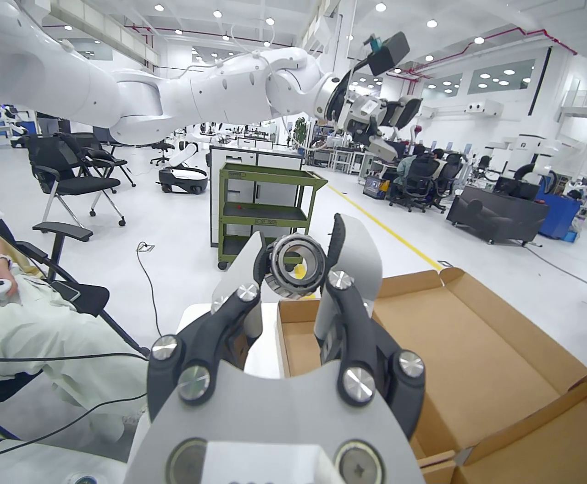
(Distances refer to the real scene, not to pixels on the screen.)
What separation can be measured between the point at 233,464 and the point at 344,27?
5341mm

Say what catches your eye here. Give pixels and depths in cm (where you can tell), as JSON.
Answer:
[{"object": "bearing ring", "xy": [289, 286]}, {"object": "box", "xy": [458, 348], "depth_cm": 39.0}]

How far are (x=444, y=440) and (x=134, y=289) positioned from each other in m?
1.619

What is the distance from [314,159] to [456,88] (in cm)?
390.8

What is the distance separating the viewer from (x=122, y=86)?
0.348 meters

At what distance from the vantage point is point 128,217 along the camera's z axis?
225.0 cm

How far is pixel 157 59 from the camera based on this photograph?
5.576 metres

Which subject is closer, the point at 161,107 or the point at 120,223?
the point at 161,107

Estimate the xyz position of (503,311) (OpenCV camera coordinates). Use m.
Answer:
(0.436, 0.158, 0.411)

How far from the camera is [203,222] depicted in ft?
7.734

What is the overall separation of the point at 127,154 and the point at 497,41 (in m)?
7.989

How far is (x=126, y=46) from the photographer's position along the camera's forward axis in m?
4.944

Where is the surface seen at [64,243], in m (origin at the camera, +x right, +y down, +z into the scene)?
(-1.827, 0.085, 1.692)

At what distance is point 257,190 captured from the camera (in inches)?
68.71

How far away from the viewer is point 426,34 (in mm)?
4220

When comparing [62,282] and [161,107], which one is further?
[62,282]

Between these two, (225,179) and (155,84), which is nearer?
(155,84)

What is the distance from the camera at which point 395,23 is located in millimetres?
4161
